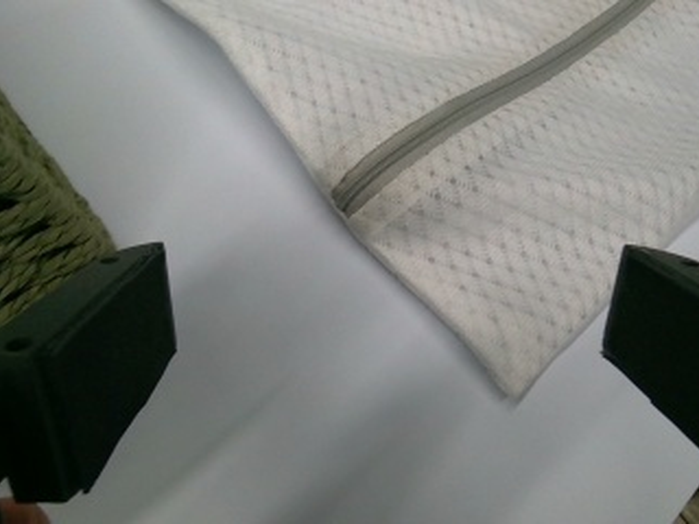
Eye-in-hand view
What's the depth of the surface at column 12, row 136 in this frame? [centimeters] 9.7
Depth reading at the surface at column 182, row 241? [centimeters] 14.9
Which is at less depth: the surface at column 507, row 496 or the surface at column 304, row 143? surface at column 507, row 496
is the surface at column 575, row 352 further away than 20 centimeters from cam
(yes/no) No.
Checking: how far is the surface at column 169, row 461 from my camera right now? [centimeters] 12.4
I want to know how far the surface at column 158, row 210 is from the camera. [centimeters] 15.3
